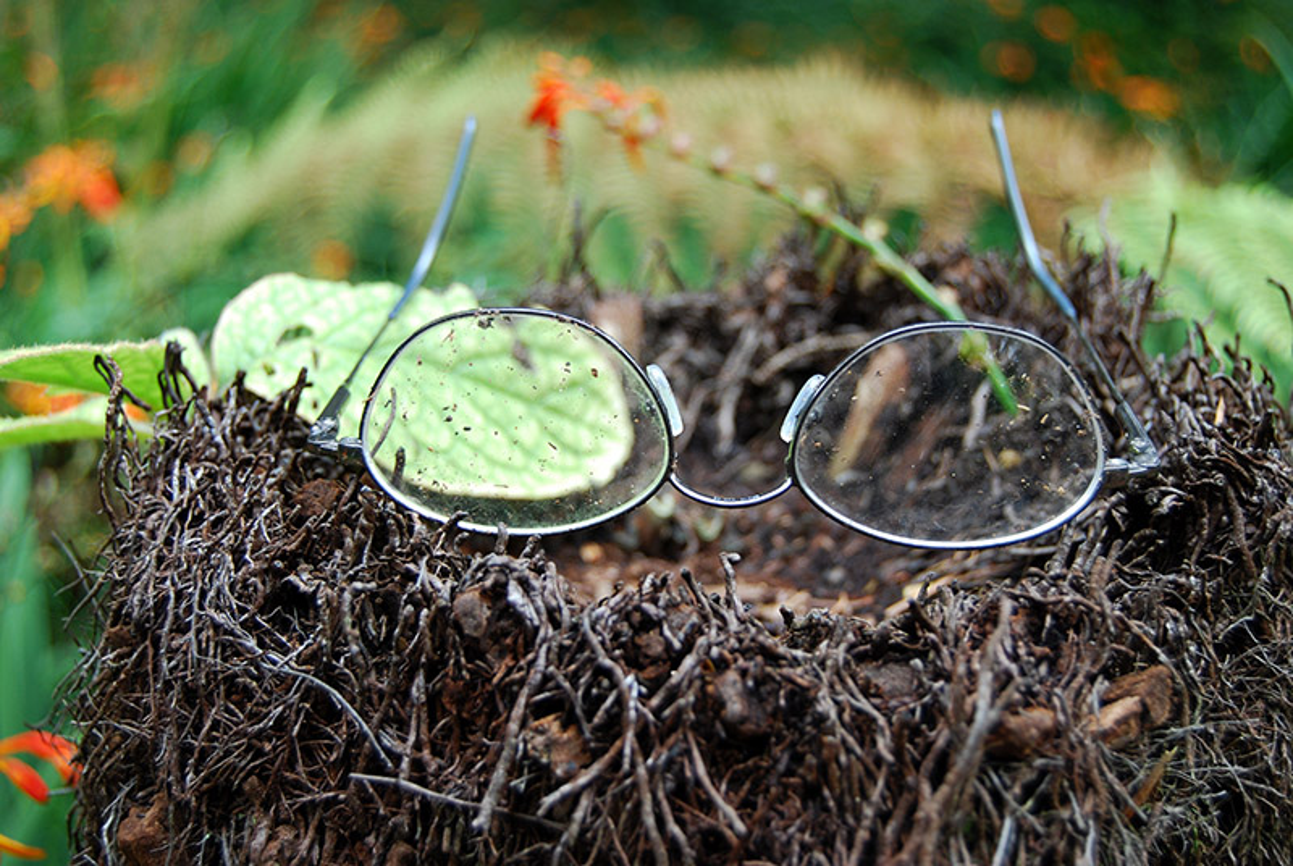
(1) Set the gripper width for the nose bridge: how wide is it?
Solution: The real width of the nose bridge is roughly 21 millimetres.
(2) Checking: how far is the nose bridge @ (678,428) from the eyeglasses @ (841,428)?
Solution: From the nose bridge @ (678,428) to the eyeglasses @ (841,428) it is 32 millimetres.
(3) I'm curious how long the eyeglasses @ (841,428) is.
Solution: In real life, the eyeglasses @ (841,428) is about 140 millimetres long.
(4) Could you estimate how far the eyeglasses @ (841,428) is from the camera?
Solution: The z-distance from the camera to the eyeglasses @ (841,428) is 212 millimetres.
